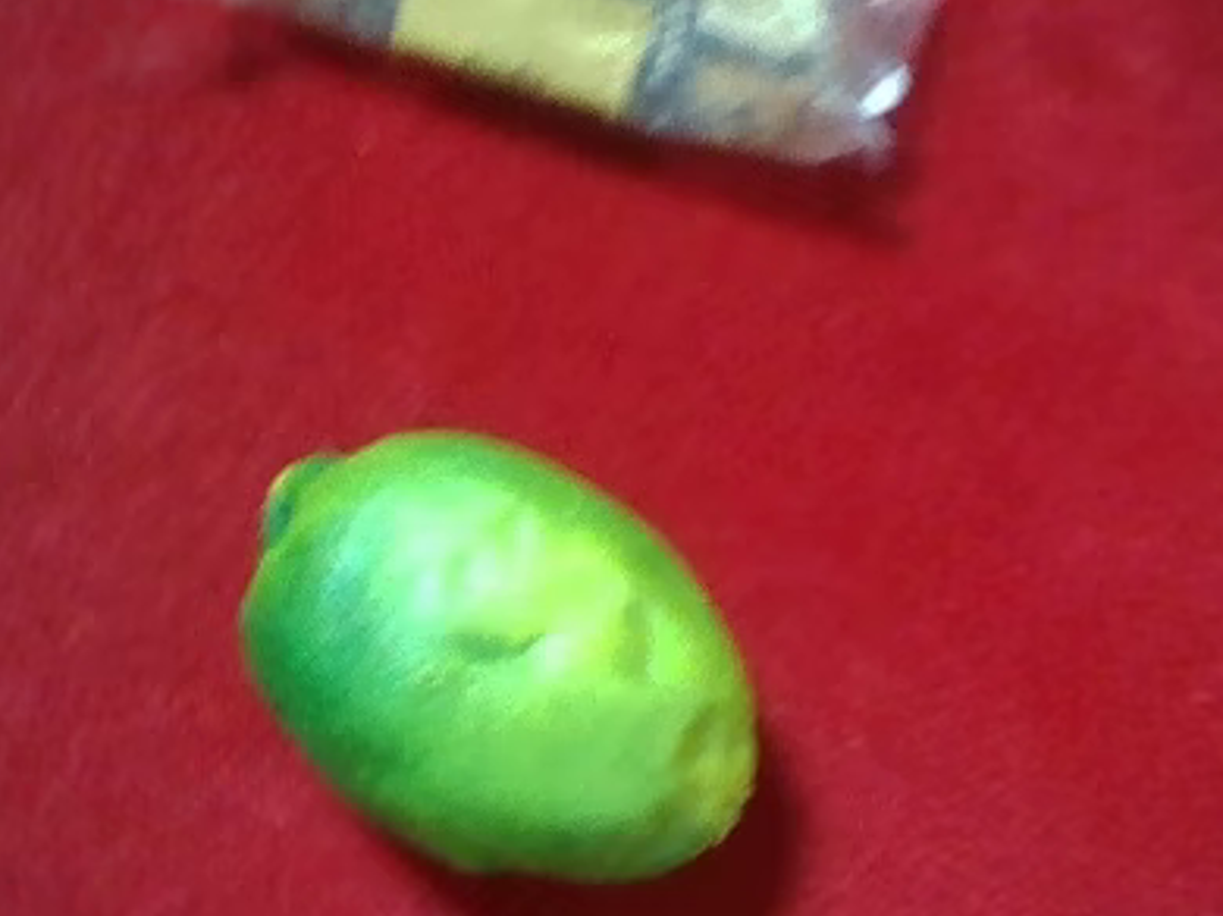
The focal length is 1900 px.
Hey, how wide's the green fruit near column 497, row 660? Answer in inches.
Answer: It's about 2.4 in across.
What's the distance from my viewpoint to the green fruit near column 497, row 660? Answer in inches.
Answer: 11.0 in from the camera.
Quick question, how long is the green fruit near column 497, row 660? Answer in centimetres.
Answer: Around 8.9 cm long.
